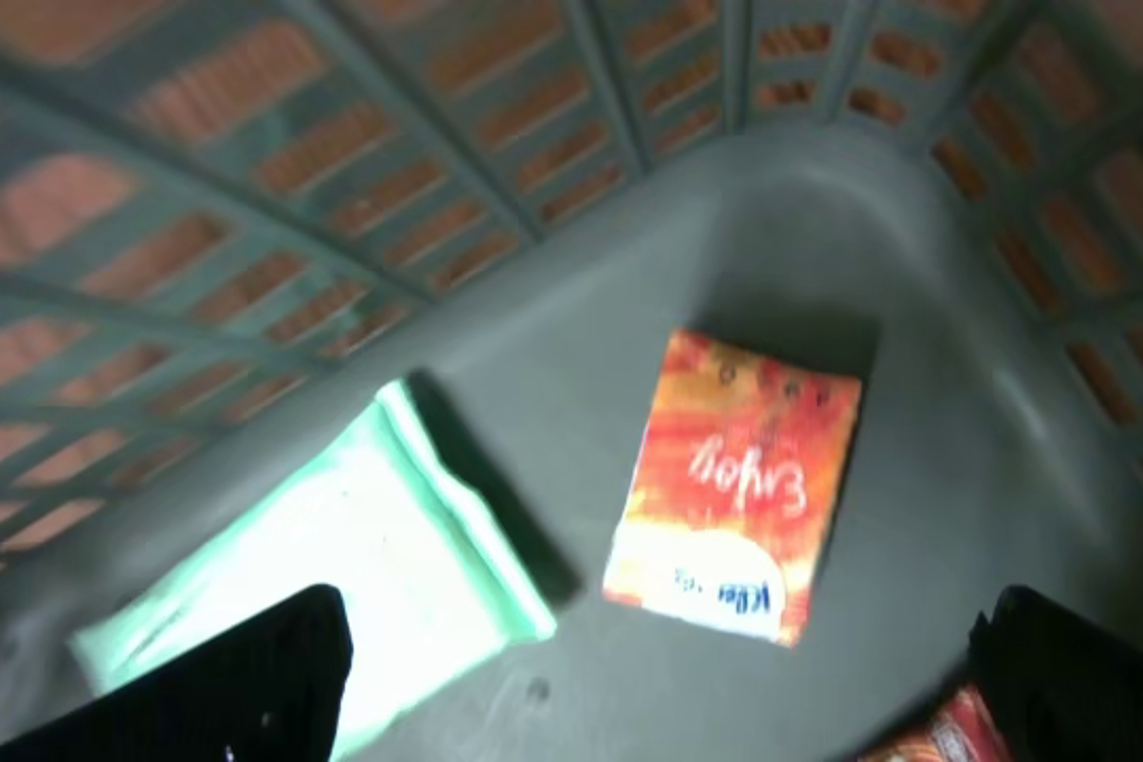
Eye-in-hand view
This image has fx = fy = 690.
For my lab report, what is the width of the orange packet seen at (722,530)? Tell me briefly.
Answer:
It measures about 5.2 cm.
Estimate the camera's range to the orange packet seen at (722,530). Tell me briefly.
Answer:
Maybe 17.8 cm.
